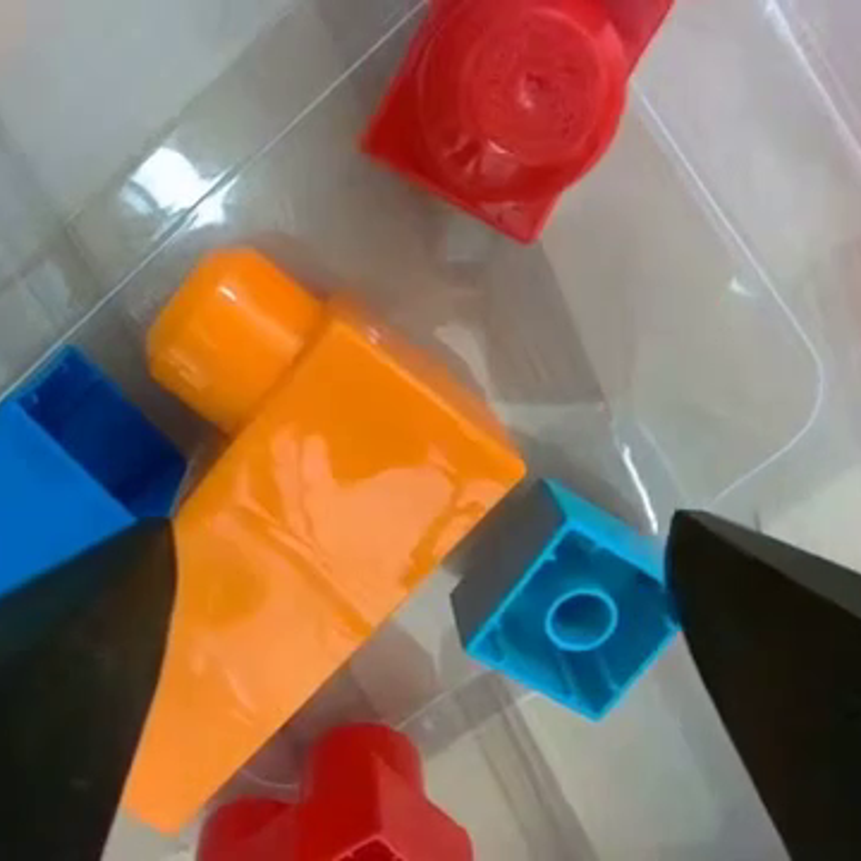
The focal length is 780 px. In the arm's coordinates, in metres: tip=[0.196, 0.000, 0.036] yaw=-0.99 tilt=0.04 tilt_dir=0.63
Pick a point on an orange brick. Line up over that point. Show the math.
Orange brick: at (321, 539)
Spot straight below the gripper: (435, 521)
Error right in the image ≈ -0.017 m
Error up in the image ≈ -0.003 m
Image right, in the arm's axes = (cos(yaw), sin(yaw)) = (cos(-0.99), sin(-0.99)) = (0.549, -0.836)
Image up, in the arm's axes = (-sin(yaw), cos(yaw)) = (0.836, 0.549)
Move = error right × image right + error up × image up = -0.017 × (0.549, -0.836) + (-0.003) × (0.836, 0.549) = (-0.012, 0.013) m
Target = tip + move = (0.196, 0.000) + (-0.012, 0.013) = (0.184, 0.013) m
Length of the move = √((-0.012)² + 0.013²) = 0.018 m
Lined up already (within 0.02 m)? 0.018 < 0.02, so yes
